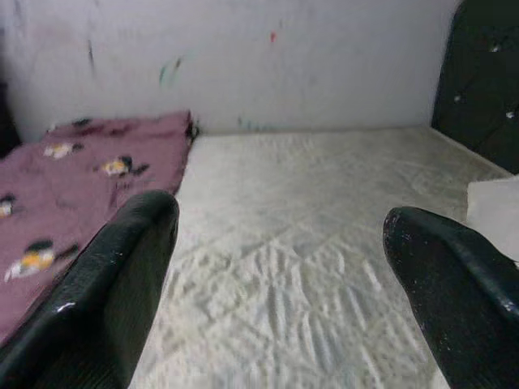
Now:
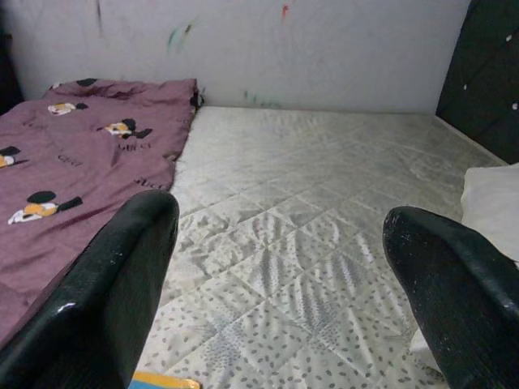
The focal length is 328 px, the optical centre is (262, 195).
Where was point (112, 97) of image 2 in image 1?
[107, 136]
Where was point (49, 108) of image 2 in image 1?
[45, 151]
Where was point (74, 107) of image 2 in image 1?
[70, 149]
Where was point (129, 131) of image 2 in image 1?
[126, 169]
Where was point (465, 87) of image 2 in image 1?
[458, 97]
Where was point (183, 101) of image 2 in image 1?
[178, 134]
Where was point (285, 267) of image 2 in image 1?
[291, 304]
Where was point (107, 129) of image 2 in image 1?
[104, 168]
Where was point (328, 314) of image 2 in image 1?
[341, 354]
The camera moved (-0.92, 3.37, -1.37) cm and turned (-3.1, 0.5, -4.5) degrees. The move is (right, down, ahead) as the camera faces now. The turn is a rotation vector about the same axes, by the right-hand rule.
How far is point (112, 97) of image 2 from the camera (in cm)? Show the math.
In image 1: (107, 136)
Lens distortion: small
Without the rotation = (107, 136) rotated by (3.1, -0.5, 4.5) degrees = (107, 105)
Disparity in y = 105 - 97 = 8 px, too small to triangulate
Estimated depth: about 135.3 cm
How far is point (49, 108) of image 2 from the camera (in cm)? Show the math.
In image 1: (45, 151)
Lens distortion: small
Without the rotation = (45, 151) rotated by (3.1, -0.5, 4.5) degrees = (44, 115)
Disparity in y = 115 - 108 = 7 px, too small to triangulate
Estimated depth: about 121.9 cm
